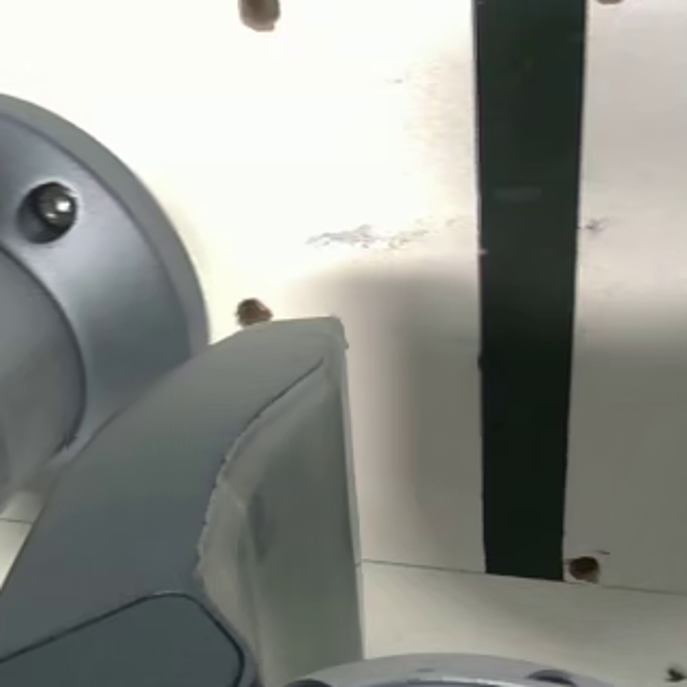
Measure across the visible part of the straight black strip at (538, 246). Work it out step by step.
Actual size ≈ 1.9 cm
Endpoints: (480, 246), (576, 246)
Size in the image = 576 - 480 = 96 px
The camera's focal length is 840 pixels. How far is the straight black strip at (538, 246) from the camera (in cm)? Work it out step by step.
Distance = focal length · actual size / size in the image = 840 · 1.9 / 96 = 16.6 cm
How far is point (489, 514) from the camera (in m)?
0.209
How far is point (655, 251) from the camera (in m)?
0.165
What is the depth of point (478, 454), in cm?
20.1
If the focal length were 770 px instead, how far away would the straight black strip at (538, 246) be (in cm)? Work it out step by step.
Distance = focal length · actual size / size in the image = 770 · 1.9 / 96 = 15.2 cm
